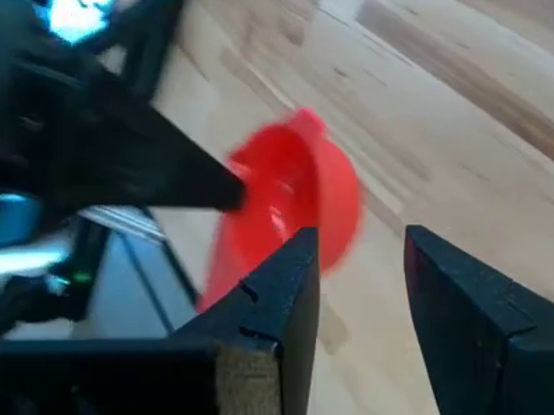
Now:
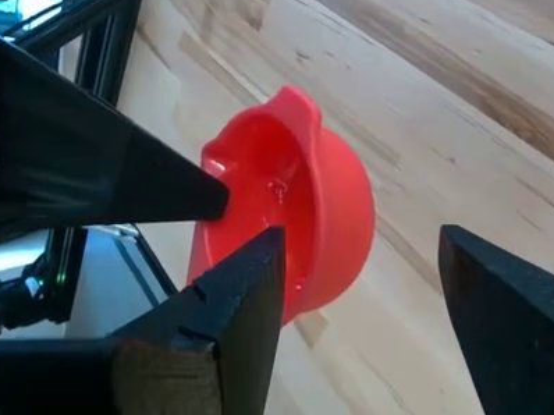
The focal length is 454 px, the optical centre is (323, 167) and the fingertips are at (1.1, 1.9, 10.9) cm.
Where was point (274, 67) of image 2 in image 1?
[311, 83]
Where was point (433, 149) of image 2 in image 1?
[463, 165]
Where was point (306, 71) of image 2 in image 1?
[342, 88]
